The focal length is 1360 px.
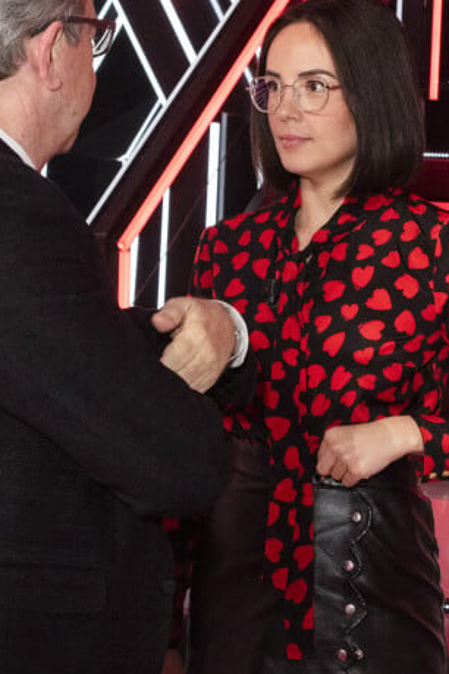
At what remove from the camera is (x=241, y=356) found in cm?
177

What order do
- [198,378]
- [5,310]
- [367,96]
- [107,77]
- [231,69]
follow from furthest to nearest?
[107,77] → [231,69] → [367,96] → [198,378] → [5,310]

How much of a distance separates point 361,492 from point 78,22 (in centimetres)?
72

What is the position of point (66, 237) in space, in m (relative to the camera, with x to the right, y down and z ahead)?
(-0.17, -0.10, 1.42)

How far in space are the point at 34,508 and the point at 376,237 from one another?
0.71 metres

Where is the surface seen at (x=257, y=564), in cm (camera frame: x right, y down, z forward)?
(5, 32, 189)

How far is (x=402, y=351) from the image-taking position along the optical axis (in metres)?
1.87

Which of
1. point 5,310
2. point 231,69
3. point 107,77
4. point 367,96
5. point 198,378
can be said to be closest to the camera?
point 5,310

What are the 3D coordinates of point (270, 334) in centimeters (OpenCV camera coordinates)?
(7, 0, 195)

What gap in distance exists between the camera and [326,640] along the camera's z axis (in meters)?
1.83

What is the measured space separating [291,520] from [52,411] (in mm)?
606

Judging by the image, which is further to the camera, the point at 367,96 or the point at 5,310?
the point at 367,96

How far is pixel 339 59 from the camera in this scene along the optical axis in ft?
6.39

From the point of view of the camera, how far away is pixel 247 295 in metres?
2.01

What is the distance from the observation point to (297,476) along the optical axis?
1897 millimetres

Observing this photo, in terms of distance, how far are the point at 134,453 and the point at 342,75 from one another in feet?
2.56

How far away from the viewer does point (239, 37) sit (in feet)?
9.51

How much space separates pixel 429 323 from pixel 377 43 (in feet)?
1.37

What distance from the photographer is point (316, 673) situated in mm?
1834

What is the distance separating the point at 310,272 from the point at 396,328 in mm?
165

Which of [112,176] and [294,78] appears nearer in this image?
[294,78]

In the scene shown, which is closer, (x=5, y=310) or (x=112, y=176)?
(x=5, y=310)

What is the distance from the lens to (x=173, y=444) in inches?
56.2
